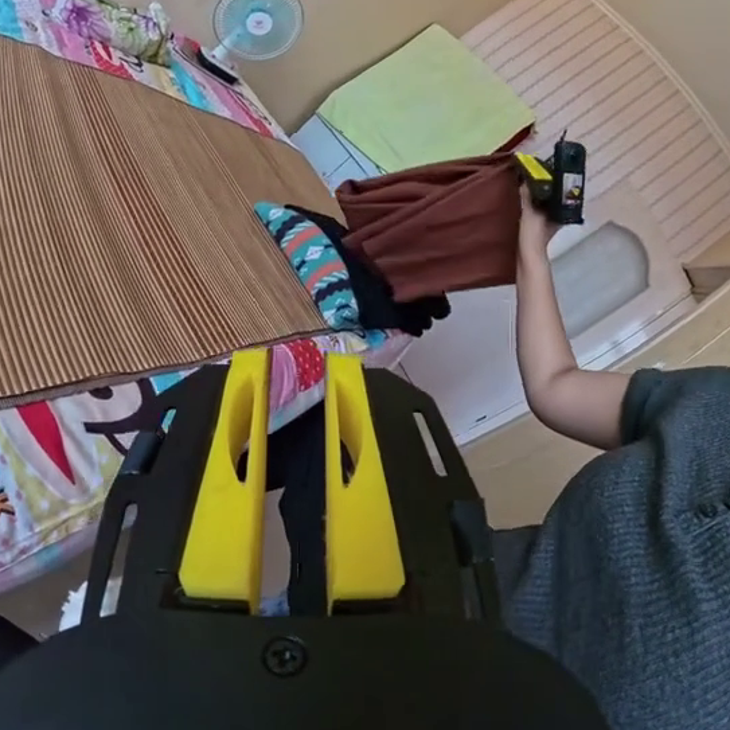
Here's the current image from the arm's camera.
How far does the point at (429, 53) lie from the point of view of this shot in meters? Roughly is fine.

2.1 m

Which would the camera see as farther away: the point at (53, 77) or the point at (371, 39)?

The point at (371, 39)

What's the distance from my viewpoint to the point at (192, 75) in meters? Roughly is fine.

1.1 m

